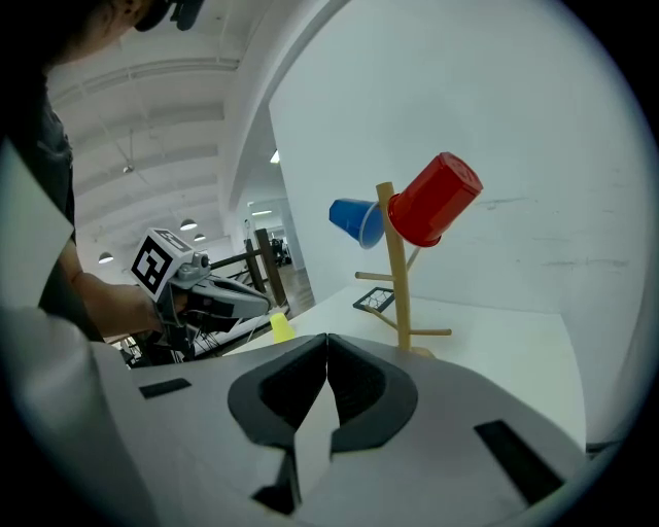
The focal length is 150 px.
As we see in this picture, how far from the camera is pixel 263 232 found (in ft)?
6.525

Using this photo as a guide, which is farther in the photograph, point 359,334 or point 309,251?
point 309,251

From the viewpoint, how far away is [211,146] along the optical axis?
2.605m

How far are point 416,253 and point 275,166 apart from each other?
15.190 feet

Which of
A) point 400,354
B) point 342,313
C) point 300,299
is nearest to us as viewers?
point 400,354

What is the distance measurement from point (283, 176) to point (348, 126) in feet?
2.001

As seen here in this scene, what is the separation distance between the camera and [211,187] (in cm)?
387.0

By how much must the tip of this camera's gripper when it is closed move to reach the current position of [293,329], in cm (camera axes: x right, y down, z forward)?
(-11.6, 18.5, 40.3)

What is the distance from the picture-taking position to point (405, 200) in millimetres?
138

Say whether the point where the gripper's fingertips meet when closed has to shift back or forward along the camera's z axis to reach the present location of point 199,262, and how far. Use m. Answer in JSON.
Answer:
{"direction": "forward", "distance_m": 0.079}

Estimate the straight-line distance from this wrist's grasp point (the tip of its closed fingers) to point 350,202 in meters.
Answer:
0.189

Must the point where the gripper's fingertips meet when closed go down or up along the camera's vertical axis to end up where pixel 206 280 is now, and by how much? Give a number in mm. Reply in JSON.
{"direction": "up", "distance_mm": 26}

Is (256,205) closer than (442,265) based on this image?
No

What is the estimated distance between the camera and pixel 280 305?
223.6 cm

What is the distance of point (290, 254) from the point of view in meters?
4.888

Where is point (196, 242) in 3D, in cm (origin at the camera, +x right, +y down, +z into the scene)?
(-438.6, -64.3, 419.2)

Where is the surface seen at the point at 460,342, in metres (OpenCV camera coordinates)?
(0.300, 0.183, 0.267)

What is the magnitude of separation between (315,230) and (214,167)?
14.859 feet

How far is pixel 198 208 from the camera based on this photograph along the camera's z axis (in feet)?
12.971

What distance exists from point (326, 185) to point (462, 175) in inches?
26.27

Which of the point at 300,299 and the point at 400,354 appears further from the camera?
the point at 300,299

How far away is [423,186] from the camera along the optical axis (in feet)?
0.375

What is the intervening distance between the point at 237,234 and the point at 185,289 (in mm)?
4605

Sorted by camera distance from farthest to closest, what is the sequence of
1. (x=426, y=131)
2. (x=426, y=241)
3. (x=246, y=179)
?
(x=246, y=179)
(x=426, y=131)
(x=426, y=241)

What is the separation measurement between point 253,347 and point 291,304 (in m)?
2.345

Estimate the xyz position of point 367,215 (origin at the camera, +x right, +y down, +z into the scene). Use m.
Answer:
(0.048, -0.059, 0.190)

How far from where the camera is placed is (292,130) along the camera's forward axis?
731mm
